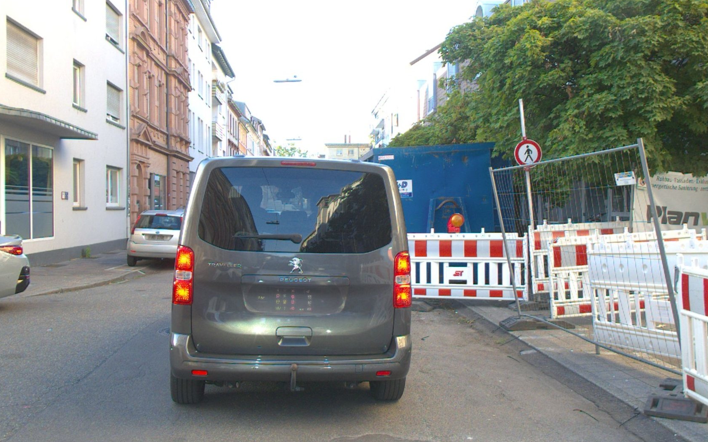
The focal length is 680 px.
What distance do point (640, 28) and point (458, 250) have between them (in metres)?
3.98

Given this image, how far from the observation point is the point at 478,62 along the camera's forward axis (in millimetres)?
12184

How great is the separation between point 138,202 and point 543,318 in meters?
23.0

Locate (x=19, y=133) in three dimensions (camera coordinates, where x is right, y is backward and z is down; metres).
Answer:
(-7.96, -16.18, -2.00)

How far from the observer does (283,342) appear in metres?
4.89

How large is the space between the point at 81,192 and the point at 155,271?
5.23m

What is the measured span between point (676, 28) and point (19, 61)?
14627 millimetres

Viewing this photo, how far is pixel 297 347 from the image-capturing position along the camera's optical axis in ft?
15.9

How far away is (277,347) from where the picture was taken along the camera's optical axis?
192 inches

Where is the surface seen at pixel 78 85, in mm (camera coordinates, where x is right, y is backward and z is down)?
(-8574, -21107, -4026)

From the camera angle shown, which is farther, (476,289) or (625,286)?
(476,289)

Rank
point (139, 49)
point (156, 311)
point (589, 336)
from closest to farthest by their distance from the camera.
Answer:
point (589, 336)
point (156, 311)
point (139, 49)

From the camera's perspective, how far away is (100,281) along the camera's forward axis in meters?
14.3

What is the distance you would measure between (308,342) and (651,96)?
6651 millimetres

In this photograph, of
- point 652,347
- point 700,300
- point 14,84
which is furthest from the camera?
point 14,84

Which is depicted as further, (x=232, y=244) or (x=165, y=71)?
(x=165, y=71)

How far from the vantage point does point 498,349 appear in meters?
7.70

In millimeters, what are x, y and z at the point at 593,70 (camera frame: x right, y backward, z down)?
(3944, -11227, -2372)

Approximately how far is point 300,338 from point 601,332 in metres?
3.58

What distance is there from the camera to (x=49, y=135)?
1808 centimetres

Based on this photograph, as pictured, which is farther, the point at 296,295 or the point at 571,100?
the point at 571,100

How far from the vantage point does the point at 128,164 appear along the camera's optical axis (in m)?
26.0

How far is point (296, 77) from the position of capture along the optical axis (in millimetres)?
32516
